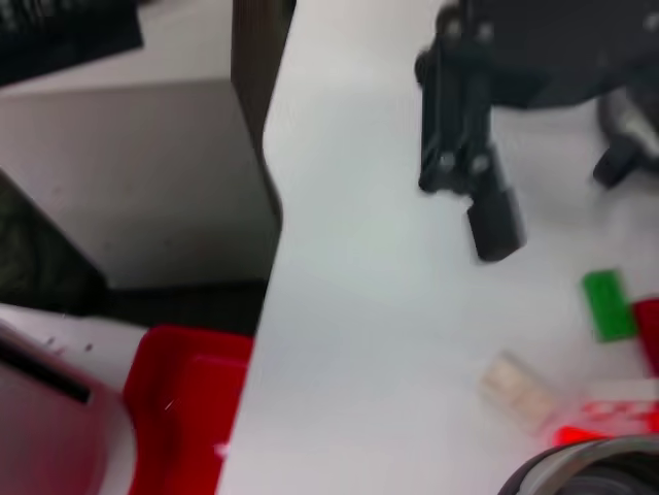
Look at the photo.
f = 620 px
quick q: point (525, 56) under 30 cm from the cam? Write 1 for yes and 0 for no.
1
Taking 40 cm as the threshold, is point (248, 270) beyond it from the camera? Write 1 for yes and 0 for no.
1
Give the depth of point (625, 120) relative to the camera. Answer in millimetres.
The camera is 305 mm from point (625, 120).
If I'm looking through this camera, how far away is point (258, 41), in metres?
Somewhere near 0.794 m.
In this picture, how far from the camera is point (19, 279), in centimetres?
Estimated at 98.2 cm.
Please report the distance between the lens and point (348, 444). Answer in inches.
About 11.4 in.
